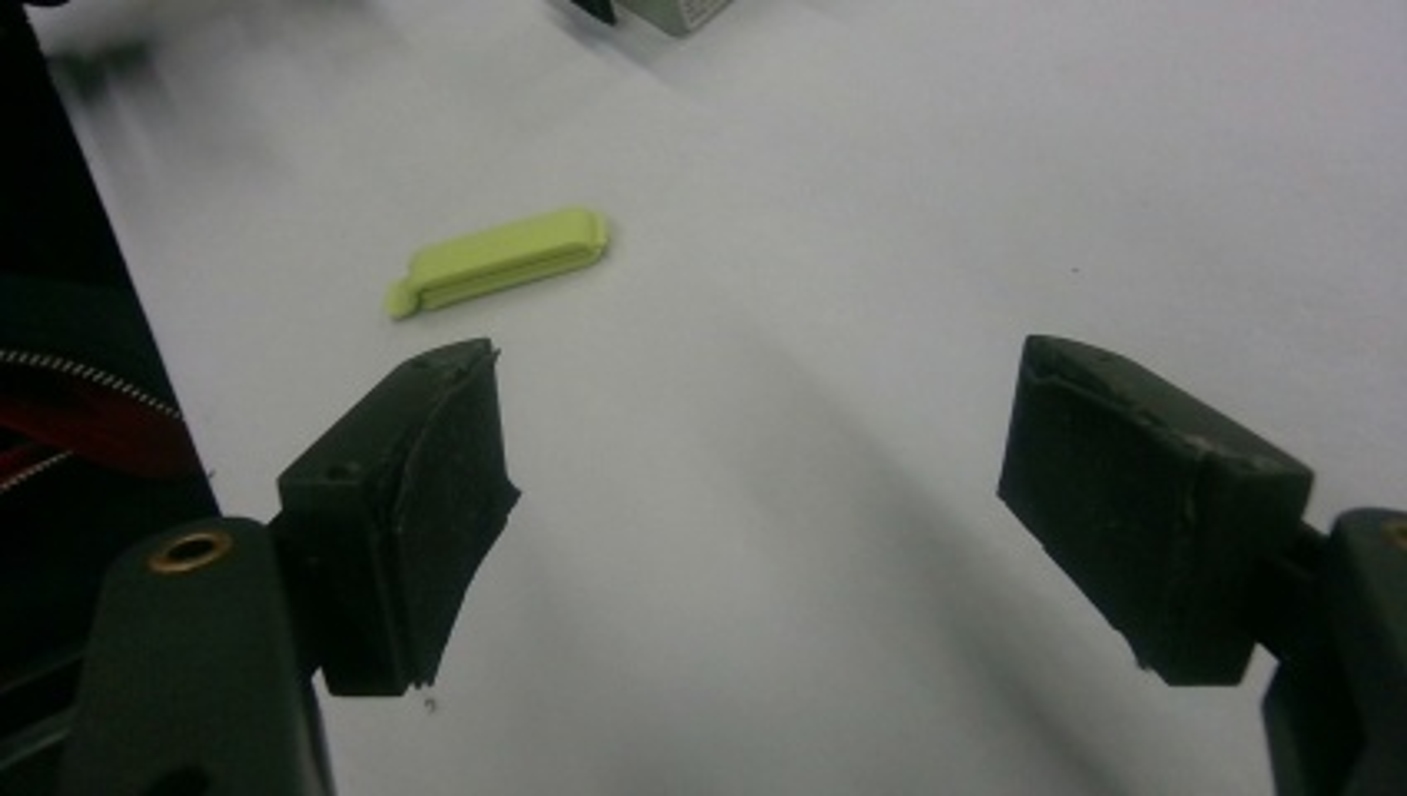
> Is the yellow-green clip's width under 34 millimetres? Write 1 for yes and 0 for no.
1
